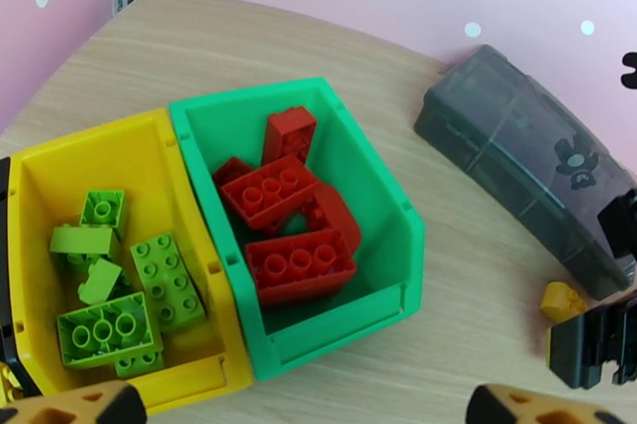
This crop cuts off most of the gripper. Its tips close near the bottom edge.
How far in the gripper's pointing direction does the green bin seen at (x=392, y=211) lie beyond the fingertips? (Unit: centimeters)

about 15.7 centimeters

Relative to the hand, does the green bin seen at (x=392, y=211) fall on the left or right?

right

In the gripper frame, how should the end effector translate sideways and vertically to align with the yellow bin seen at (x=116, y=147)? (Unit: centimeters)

12.9 centimeters left; 2.0 centimeters up

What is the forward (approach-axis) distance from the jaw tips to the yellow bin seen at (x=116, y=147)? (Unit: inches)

about 6.9 inches

